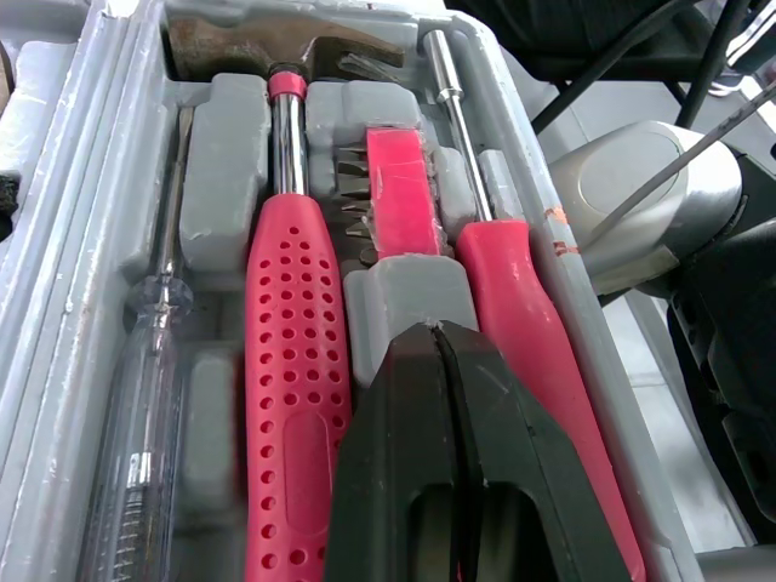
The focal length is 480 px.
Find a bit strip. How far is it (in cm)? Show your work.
Pixel: (395, 194)
Endpoints: (342, 204), (429, 186)
Size in the image = √((429 - 342)² + (204 - 186)²) = 89 px
Actual size ≈ 2.3 cm
Distance from the camera = focal length × actual size / size in the image = 480 × 2.3 / 89 = 12.4 cm
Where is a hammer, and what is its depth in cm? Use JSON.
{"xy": [286, 55], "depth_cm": 14.6}
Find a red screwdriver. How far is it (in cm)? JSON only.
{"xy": [521, 303], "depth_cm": 10.6}
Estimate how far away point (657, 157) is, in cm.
24.8
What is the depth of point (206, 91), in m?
0.139
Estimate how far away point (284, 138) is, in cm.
12.6
